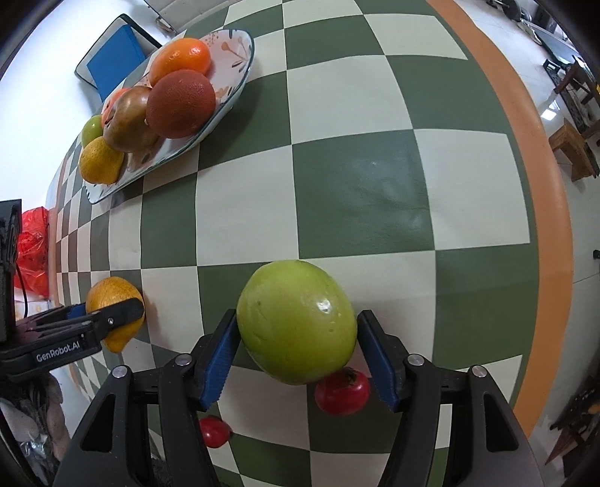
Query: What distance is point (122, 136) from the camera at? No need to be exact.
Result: 12 cm.
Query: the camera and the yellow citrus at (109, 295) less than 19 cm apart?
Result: Yes.
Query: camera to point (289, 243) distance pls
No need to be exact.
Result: 13 cm.
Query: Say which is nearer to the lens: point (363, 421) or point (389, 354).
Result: Point (389, 354).
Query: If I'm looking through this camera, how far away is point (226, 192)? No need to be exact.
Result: 15 cm.
